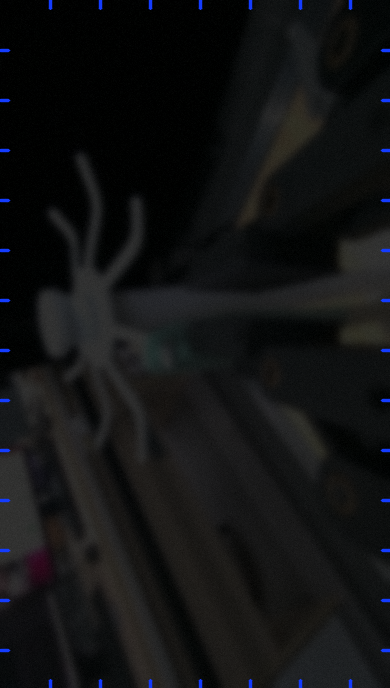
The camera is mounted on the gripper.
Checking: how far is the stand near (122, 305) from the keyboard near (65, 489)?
~1.546 m
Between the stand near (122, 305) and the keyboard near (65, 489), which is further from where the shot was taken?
the keyboard
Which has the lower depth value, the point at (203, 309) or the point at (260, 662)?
the point at (203, 309)
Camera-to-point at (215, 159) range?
~1.484 m
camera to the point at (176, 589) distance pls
~0.911 m
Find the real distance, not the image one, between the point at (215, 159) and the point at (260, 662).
~1.859 m
